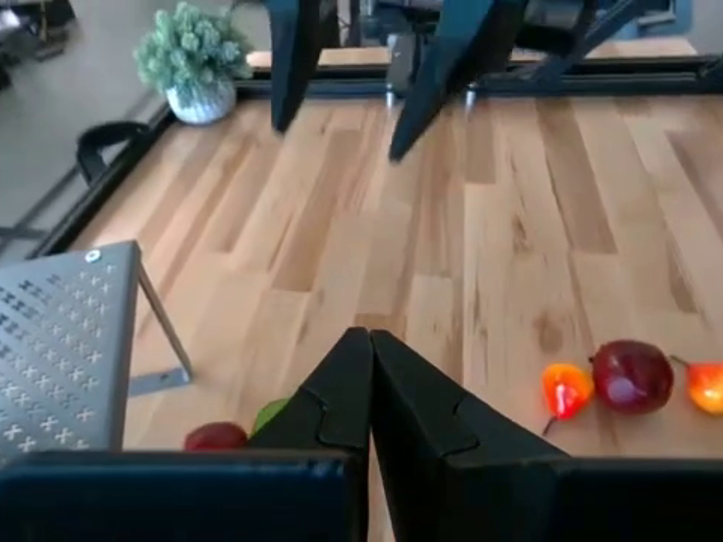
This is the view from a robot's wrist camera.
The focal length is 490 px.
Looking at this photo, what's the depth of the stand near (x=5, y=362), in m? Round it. 0.22 m
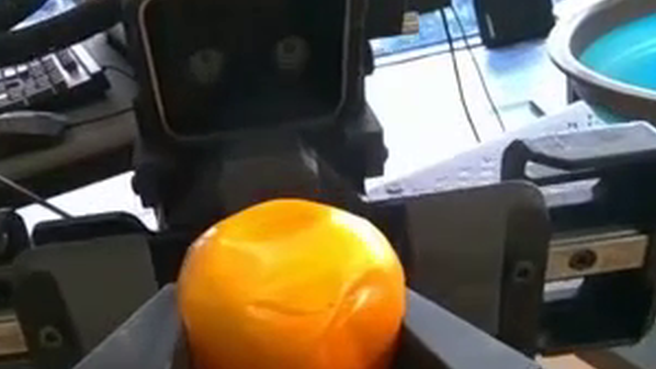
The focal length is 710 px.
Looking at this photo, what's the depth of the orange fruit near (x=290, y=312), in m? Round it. 0.08 m
